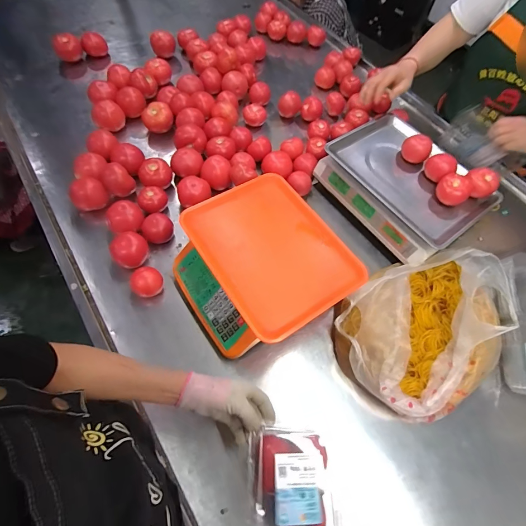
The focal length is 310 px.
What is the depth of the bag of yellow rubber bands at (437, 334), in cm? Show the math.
Endpoints: (360, 387), (504, 263)
Real size ≈ 35.0 cm
Size in pixels = √((504 − 360)² + (387 − 263)²) = 190 px
Depth = focal length × real size ÷ size in pixels = 310 × 35.0 ÷ 190 = 57.1 cm
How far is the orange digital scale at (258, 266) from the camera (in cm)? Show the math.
Endpoints: (192, 311), (326, 223)
Real size ≈ 30.6 cm
Size in pixels = √((326 − 192)² + (311 − 223)²) = 160 px
Depth = focal length × real size ÷ size in pixels = 310 × 30.6 ÷ 160 = 59.3 cm
